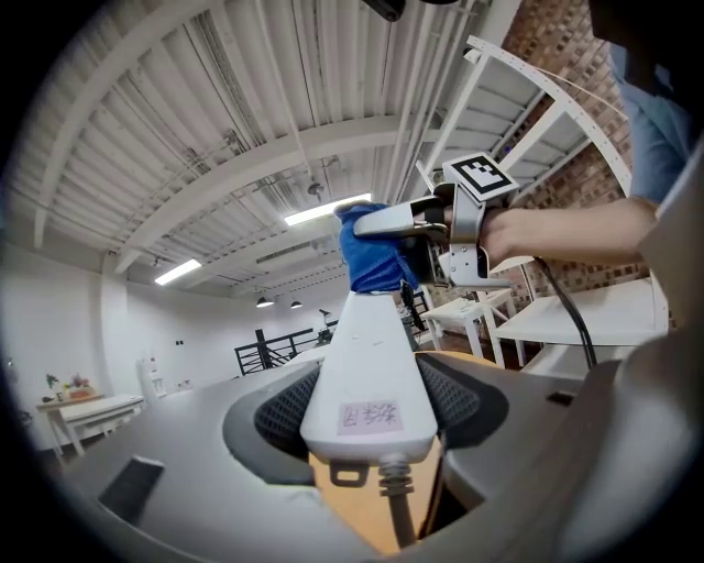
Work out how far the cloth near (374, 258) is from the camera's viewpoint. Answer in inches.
7.2

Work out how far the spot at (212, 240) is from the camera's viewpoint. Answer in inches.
93.3

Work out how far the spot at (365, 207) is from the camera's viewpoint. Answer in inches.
8.0

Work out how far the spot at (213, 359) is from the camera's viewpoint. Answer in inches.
113.6

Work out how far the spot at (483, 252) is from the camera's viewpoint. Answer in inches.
5.8

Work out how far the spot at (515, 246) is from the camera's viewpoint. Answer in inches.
5.3

